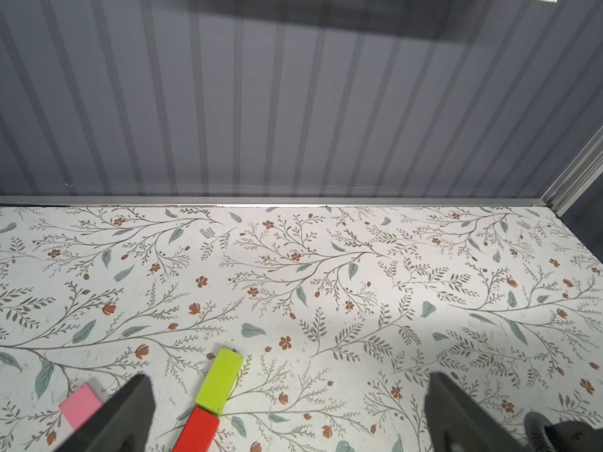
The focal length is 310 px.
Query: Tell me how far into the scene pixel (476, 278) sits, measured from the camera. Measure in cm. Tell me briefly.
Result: Looks like 52.7 centimeters.
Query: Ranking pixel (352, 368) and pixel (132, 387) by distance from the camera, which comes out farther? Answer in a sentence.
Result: It would be pixel (352, 368).
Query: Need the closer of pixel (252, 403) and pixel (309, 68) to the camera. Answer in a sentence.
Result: I'd say pixel (252, 403).
